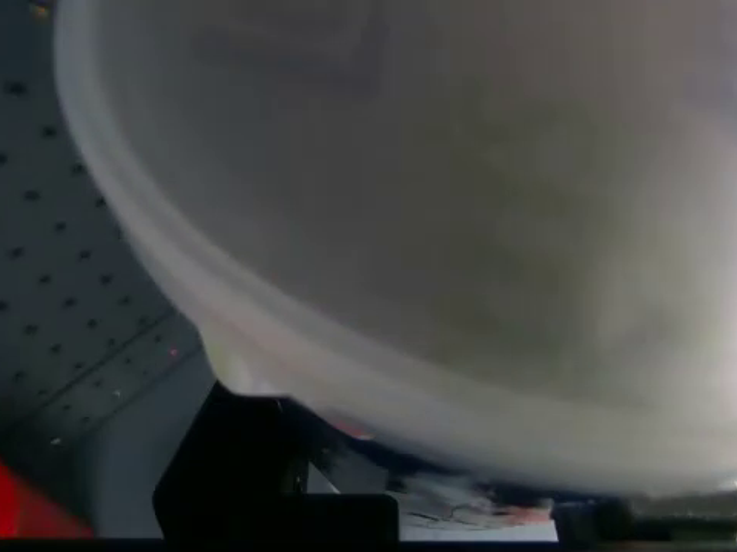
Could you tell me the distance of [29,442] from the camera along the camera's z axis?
1.080 ft

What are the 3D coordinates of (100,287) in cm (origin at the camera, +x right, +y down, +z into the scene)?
(-16.2, 0.7, 30.7)

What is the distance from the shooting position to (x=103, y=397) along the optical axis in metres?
0.353

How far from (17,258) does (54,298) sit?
0.035 m

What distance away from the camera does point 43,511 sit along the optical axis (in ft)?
0.897

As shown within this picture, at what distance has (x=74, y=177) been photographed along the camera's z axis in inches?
10.23

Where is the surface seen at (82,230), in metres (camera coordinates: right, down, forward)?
(-0.157, -0.025, 0.279)

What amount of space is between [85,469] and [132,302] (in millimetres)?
124

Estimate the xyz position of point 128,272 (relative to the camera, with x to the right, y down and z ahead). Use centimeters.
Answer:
(-14.9, -0.2, 31.6)

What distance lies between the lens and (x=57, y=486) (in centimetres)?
34.1

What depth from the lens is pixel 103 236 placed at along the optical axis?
11.44 inches

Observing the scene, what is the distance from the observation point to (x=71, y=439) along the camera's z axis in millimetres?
351

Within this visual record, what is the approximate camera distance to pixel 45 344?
0.984 ft

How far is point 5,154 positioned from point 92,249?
0.236 feet

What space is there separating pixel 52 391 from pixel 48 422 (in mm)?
26

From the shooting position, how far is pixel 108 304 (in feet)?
1.044
